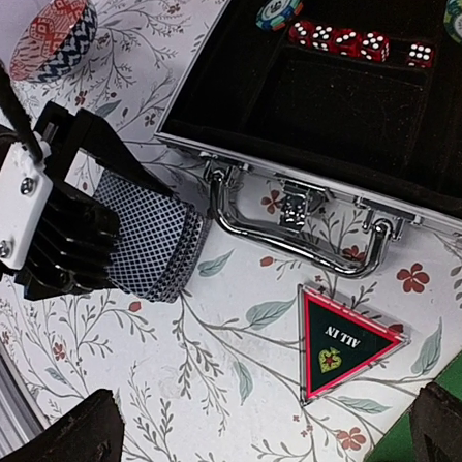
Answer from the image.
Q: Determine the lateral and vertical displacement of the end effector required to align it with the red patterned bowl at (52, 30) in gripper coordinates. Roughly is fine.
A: left: 0.24 meters, up: 0.16 meters
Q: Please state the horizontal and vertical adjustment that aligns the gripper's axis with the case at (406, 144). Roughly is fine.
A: right: 0.08 meters, up: 0.05 meters
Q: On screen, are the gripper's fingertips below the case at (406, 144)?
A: yes
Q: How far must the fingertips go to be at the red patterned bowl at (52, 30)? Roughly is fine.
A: 0.43 meters
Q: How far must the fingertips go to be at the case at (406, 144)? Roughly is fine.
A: 0.16 meters
